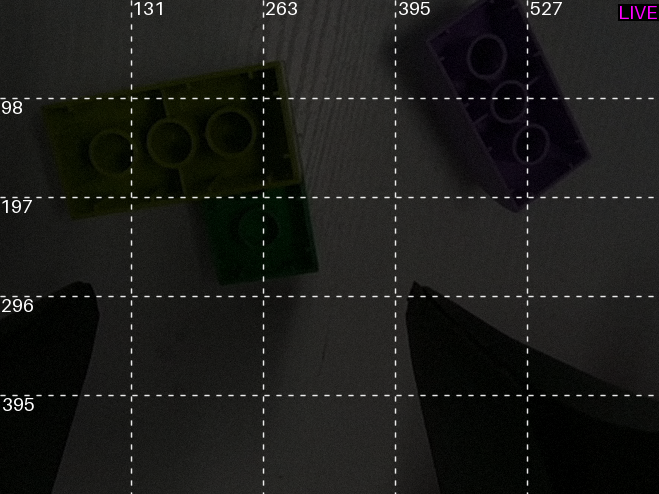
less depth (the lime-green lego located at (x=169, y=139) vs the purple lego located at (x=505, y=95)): the lime-green lego
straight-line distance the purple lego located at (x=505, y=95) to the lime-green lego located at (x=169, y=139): 106 mm
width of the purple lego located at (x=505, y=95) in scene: 34 mm
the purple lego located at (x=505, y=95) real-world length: 62 mm
